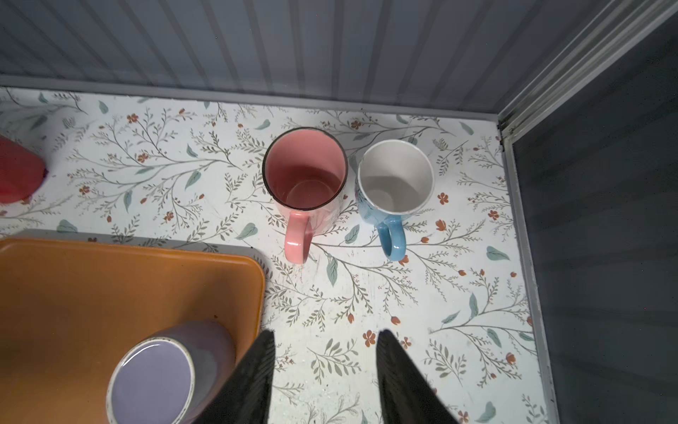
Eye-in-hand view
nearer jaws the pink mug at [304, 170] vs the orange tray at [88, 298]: pink mug
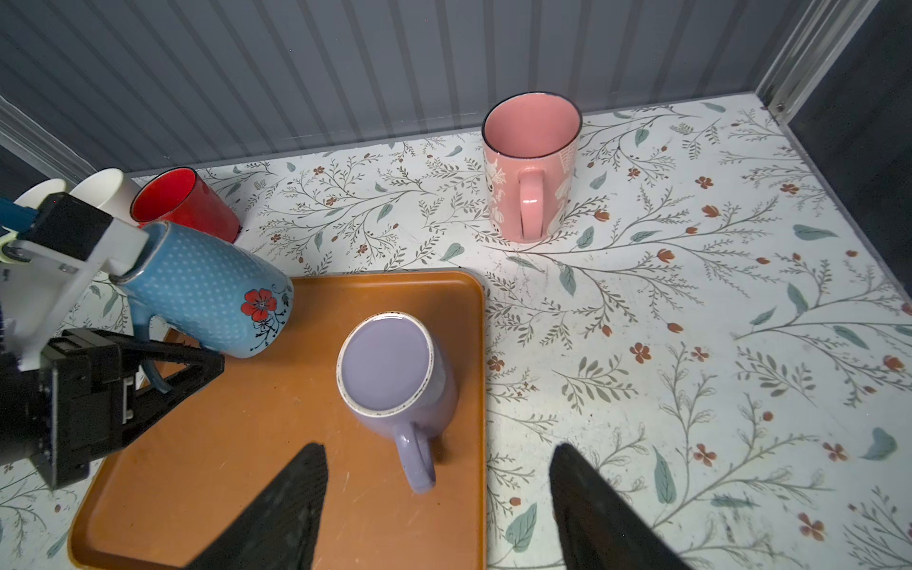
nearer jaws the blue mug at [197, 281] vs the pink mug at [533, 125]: blue mug
